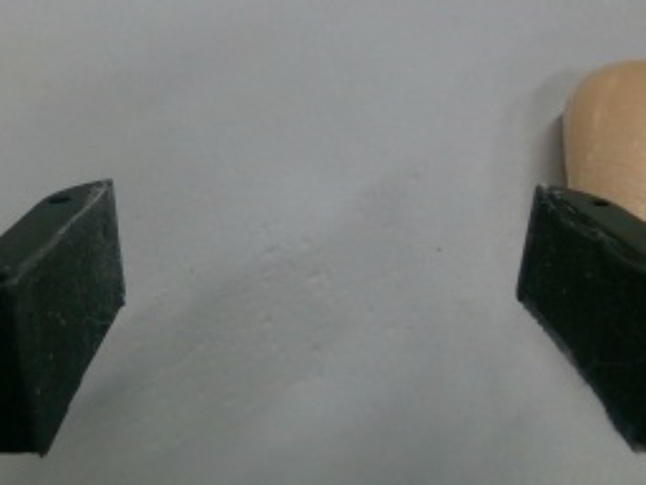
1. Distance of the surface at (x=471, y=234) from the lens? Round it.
6 in
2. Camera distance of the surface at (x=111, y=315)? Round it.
4 in
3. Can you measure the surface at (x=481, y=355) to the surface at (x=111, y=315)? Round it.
3 in
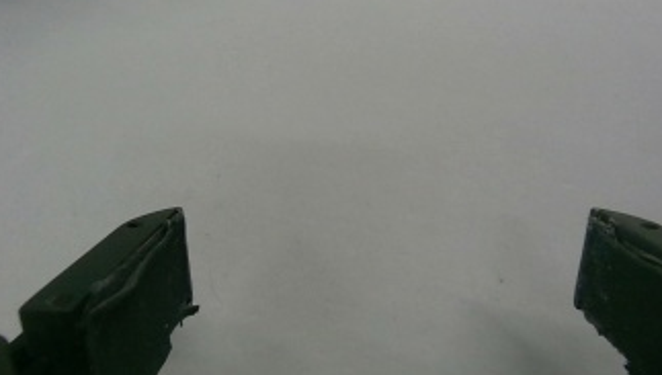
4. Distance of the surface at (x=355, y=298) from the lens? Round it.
5 in
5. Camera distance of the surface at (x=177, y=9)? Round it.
8 in
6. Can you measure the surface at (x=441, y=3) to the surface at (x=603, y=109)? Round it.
3 in
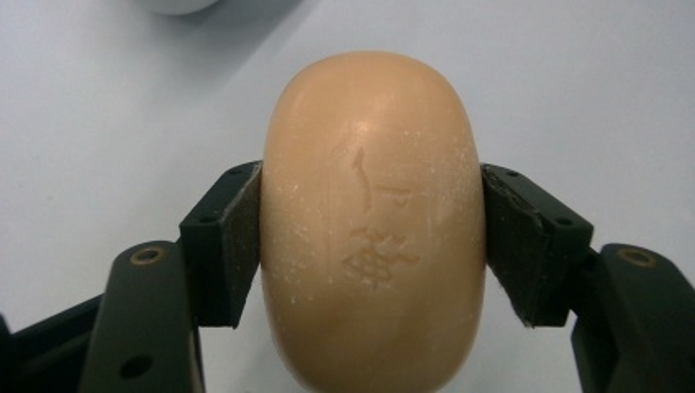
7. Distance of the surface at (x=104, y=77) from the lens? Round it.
7 in
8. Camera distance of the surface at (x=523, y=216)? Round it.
3 in
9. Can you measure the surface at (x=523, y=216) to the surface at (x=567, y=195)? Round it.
5 in
